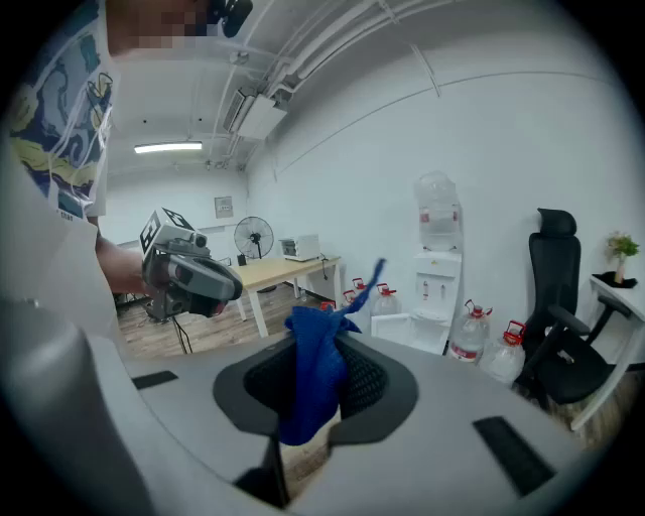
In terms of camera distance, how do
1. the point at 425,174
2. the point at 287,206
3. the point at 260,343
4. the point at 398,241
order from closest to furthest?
1. the point at 260,343
2. the point at 425,174
3. the point at 398,241
4. the point at 287,206

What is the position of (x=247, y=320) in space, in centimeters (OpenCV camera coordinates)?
(-101.6, 87.4, 183.2)

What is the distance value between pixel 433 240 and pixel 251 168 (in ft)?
15.17

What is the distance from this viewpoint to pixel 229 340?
1.43m

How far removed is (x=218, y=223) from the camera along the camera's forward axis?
3776mm

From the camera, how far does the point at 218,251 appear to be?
379.7 centimetres

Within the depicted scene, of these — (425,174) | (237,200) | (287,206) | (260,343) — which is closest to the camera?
(260,343)

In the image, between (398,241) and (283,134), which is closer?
(398,241)

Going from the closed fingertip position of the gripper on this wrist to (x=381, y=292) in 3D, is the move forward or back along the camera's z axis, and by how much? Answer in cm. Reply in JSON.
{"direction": "forward", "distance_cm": 115.1}

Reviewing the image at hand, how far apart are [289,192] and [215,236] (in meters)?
2.84

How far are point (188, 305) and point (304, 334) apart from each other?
0.493 ft

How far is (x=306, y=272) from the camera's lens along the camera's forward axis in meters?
1.36

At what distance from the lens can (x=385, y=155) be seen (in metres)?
1.17

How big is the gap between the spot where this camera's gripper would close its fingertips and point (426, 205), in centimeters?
104.9

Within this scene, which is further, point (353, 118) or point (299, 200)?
point (299, 200)

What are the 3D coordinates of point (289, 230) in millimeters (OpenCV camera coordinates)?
(-579, -446, 2582)

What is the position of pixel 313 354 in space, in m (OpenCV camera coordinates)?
(-0.006, 0.061, 0.085)

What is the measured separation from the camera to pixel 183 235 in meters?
0.19

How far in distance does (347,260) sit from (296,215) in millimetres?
1168

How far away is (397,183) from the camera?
45.38 inches

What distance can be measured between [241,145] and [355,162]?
334.7 centimetres

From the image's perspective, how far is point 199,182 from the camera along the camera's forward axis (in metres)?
3.32

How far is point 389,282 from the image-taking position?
1364mm

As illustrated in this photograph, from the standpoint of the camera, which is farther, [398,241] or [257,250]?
[257,250]

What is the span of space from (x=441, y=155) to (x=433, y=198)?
433 mm

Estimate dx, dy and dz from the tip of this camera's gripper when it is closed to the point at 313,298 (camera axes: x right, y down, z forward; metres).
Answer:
(-0.140, 0.627, 2.252)

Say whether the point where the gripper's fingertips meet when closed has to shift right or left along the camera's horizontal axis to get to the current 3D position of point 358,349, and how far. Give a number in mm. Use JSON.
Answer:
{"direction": "right", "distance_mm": 26}
